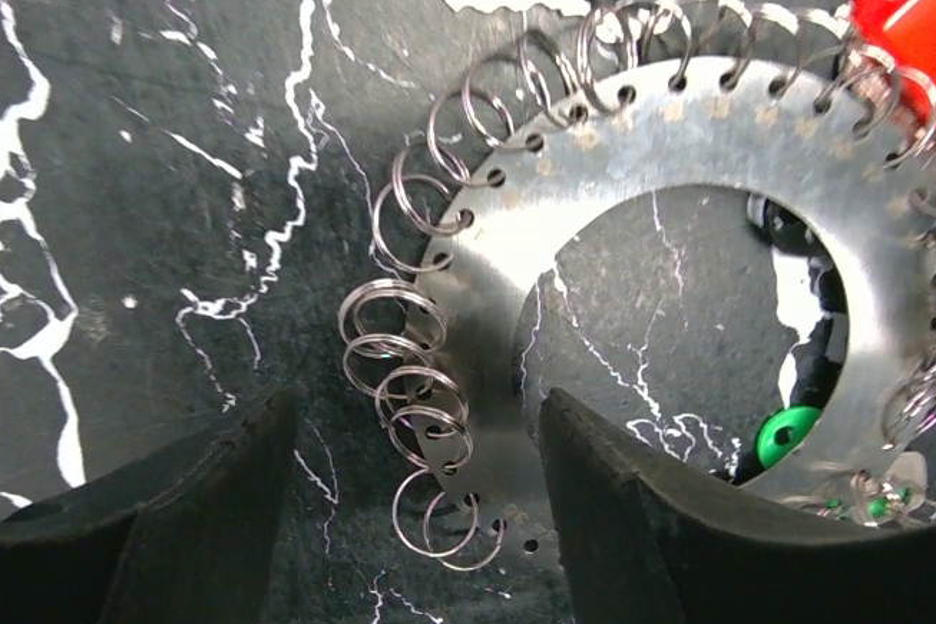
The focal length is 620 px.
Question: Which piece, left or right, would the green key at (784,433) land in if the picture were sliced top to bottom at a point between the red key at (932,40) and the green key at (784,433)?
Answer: Left

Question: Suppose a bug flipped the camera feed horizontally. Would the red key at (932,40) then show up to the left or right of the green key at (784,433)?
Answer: Left

